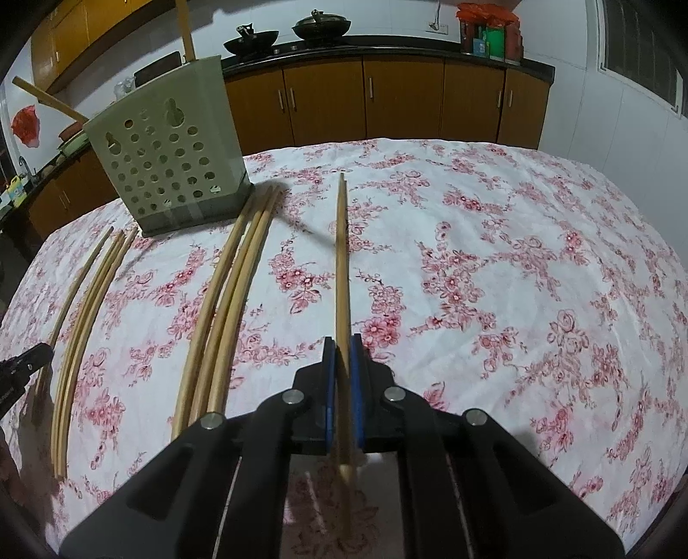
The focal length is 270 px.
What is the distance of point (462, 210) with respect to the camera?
0.206 metres

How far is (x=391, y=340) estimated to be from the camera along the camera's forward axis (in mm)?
134

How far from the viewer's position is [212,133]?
6.33 inches

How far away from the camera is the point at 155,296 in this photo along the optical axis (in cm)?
16.7

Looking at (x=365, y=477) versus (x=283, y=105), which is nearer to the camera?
(x=365, y=477)

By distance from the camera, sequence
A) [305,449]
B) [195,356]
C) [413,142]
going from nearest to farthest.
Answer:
[305,449] → [195,356] → [413,142]

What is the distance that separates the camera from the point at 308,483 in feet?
0.295

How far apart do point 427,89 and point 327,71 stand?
0.511 metres

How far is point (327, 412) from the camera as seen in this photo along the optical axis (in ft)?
0.247

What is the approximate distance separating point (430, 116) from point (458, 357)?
1436mm

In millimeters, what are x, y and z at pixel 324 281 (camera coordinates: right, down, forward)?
(-11, 0, 164)

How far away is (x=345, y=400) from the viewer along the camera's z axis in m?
0.115

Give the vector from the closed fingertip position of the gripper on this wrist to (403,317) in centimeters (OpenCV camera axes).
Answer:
(3.3, -1.6, 1.3)

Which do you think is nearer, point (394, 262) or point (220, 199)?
point (394, 262)

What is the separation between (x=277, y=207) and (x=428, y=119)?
133.5 centimetres

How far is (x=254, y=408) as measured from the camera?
0.375ft

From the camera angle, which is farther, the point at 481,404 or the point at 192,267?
the point at 192,267

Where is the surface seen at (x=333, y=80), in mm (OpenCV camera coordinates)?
(-41, -957, 1001)

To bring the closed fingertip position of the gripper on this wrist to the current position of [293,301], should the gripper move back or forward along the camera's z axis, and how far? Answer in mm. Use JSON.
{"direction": "forward", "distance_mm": 26}

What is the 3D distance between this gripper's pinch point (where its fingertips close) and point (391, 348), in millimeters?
24

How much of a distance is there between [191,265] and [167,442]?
134mm

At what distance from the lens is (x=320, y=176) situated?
0.840 feet

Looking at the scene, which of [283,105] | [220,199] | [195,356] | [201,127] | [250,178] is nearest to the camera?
[195,356]

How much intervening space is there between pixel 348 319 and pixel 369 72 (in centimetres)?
132.1

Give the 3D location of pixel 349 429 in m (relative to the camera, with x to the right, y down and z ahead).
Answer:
(0.003, 0.067, 0.105)

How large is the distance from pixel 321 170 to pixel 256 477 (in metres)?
0.274

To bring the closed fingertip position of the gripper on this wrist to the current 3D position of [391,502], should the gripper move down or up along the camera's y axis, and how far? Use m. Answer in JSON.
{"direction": "down", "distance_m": 0.058}
